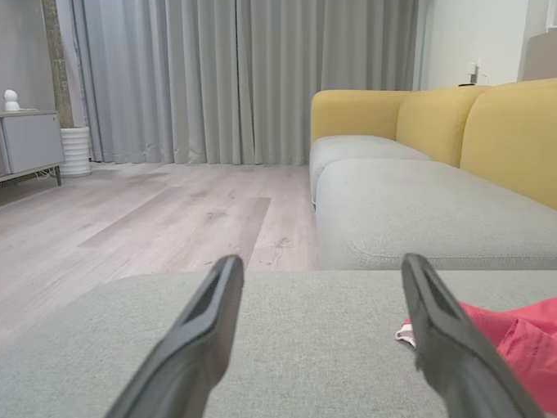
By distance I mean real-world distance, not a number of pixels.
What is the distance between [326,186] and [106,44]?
3139 mm

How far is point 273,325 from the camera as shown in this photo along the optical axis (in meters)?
0.373

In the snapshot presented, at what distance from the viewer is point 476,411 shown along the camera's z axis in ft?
0.195

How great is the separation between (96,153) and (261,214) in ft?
7.895

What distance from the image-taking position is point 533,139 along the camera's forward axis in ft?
3.589

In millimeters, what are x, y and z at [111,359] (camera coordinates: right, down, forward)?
(-140, 127, 342)

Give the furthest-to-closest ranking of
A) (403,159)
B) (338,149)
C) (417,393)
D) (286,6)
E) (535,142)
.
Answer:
(286,6) > (338,149) > (403,159) > (535,142) > (417,393)

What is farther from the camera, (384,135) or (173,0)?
(173,0)

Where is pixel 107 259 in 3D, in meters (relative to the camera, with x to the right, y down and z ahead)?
(-0.642, 0.194, 1.565)

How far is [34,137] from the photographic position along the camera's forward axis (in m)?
2.577

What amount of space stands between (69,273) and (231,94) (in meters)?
2.620

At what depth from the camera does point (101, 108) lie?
380.2cm

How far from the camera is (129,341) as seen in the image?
1.205ft

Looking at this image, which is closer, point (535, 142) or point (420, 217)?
point (420, 217)

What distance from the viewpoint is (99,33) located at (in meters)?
3.659

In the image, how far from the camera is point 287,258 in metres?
1.543

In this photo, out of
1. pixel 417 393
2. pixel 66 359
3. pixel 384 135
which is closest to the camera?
pixel 417 393

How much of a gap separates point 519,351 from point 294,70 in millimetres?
3638

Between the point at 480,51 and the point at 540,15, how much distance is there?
1.671 feet

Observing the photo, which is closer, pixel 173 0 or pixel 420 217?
pixel 420 217

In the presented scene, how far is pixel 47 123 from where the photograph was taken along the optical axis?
2678 mm

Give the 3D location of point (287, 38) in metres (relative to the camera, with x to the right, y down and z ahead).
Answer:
(0.086, -1.483, 3.582)

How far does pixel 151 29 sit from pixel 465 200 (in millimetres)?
3475
